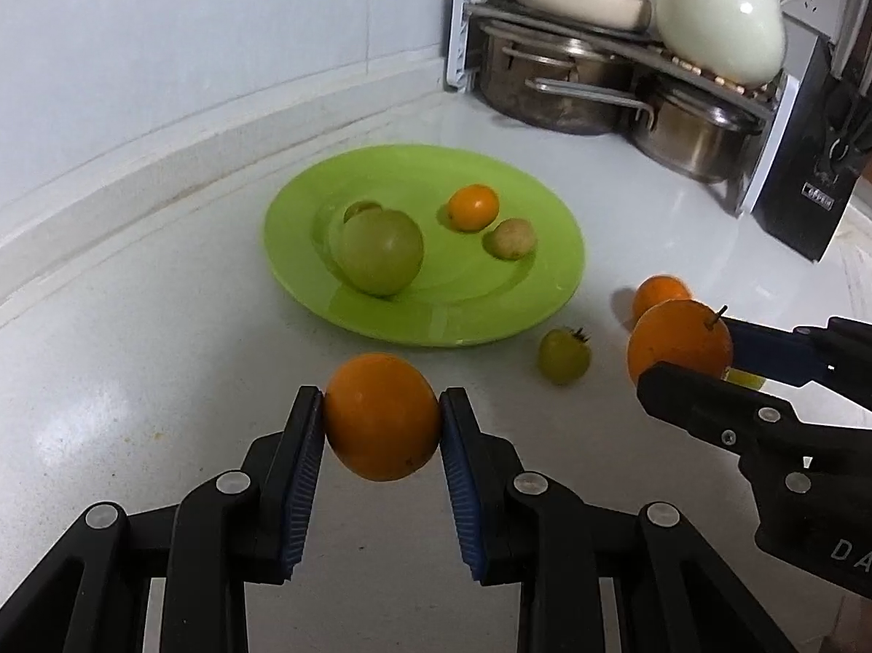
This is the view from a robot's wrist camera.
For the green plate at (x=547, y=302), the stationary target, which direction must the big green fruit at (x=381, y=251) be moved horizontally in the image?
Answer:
right
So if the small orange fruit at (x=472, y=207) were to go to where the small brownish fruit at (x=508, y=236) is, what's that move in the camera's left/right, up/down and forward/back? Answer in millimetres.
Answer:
20 millimetres right, 22 millimetres down, 17 millimetres back
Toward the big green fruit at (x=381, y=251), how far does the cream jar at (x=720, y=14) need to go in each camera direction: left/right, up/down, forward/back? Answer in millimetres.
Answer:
315 millimetres left, 234 millimetres down, 28 millimetres back
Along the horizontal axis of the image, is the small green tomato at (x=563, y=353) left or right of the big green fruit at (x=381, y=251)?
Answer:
right
